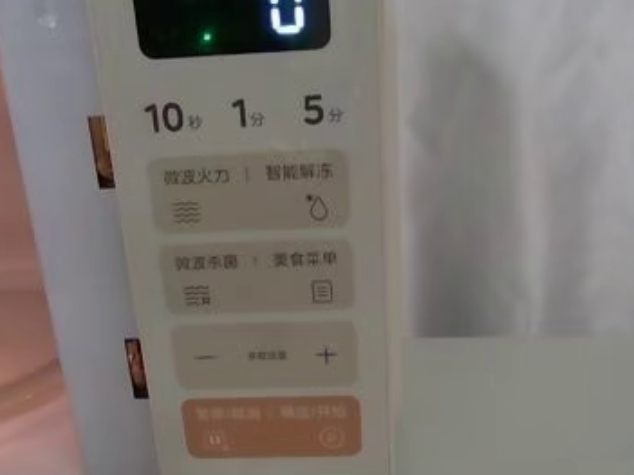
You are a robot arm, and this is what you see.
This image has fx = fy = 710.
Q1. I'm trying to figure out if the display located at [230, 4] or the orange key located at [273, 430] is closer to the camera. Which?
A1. display

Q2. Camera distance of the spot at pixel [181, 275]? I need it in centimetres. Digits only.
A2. 21.8

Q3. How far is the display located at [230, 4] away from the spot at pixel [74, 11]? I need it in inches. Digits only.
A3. 1.7

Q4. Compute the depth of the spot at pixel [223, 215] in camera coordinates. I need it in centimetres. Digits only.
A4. 21.2

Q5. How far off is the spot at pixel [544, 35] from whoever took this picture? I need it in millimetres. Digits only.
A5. 515

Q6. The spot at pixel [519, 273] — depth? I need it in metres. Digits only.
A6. 0.565

